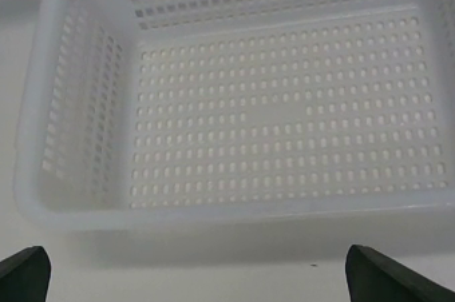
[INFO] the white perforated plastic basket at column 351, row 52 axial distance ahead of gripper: 12.1 inches.
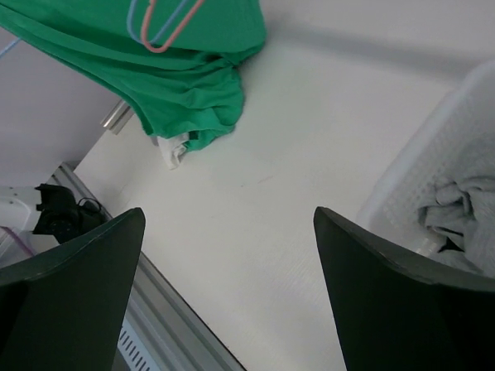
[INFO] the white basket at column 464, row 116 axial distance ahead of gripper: 7.7 inches.
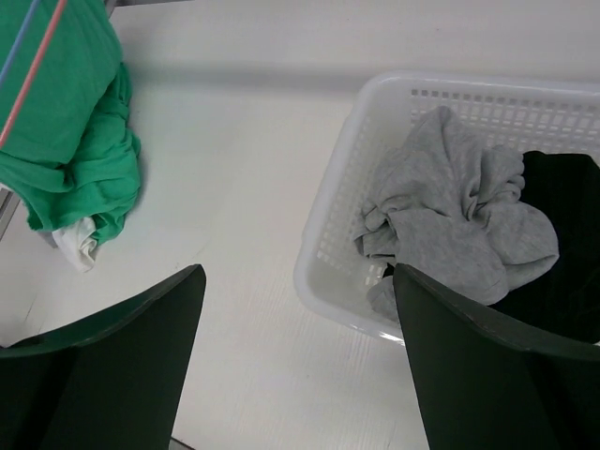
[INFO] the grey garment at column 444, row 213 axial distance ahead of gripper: 5.1 inches.
